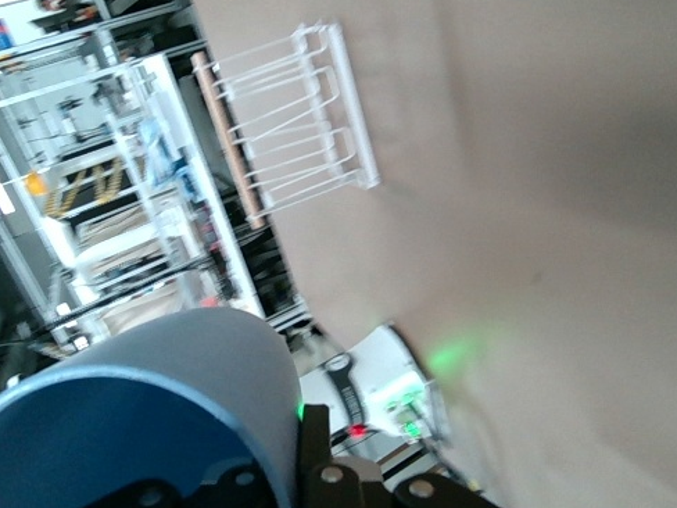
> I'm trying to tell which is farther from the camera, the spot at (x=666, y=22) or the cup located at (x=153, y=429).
spot at (x=666, y=22)
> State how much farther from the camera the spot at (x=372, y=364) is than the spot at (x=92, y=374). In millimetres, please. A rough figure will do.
914
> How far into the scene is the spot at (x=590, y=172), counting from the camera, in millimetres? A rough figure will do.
429
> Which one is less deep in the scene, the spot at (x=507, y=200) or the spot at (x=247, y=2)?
spot at (x=507, y=200)
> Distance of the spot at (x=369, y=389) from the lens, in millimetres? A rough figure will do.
1005
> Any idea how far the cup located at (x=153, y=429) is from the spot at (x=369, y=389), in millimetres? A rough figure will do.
844
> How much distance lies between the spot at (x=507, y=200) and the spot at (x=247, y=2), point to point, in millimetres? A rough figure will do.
725
